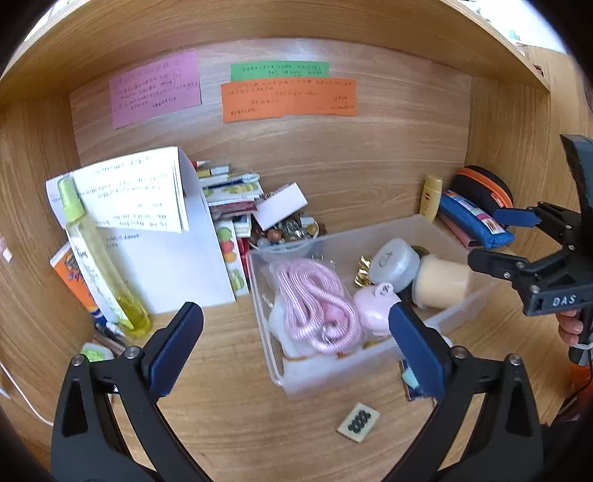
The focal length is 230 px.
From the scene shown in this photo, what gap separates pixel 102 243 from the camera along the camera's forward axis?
182 mm

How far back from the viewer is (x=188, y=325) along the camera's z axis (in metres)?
0.089

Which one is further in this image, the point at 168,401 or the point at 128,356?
the point at 168,401

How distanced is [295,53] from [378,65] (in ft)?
0.466

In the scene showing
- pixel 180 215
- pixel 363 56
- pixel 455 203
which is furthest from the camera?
pixel 455 203

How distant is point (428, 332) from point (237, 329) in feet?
0.746

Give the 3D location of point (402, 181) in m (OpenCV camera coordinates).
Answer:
(0.213, -0.116, 0.414)

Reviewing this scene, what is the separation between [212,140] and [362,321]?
1.001 feet

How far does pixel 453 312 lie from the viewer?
164 millimetres

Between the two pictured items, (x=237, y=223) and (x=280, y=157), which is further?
(x=280, y=157)

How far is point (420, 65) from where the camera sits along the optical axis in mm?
284

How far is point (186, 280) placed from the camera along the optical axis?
0.257 meters

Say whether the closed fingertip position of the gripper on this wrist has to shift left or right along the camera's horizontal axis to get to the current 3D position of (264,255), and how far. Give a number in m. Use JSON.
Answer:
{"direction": "left", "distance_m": 0.037}

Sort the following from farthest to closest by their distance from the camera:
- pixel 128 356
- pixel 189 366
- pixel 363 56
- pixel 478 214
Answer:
pixel 478 214 > pixel 363 56 > pixel 189 366 > pixel 128 356

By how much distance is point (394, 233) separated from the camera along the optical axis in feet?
1.015

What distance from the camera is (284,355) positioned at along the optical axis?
17.8 centimetres

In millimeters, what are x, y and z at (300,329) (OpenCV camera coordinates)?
(3, 72, 174)

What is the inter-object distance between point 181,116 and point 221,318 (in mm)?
283

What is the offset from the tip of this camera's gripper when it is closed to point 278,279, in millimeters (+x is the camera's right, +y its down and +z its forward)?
(-17, 3, 88)

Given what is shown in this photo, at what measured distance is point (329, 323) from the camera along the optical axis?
0.597ft

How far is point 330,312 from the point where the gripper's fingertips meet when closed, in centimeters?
8.2

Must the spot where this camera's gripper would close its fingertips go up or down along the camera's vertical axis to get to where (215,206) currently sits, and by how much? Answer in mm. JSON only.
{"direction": "up", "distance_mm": 70}

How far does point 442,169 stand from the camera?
0.420 m

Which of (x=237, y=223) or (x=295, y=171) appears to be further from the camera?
(x=295, y=171)

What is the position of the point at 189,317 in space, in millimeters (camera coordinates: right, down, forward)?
(-48, 35, 91)

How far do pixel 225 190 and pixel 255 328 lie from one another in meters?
0.166

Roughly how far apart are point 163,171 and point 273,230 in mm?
178
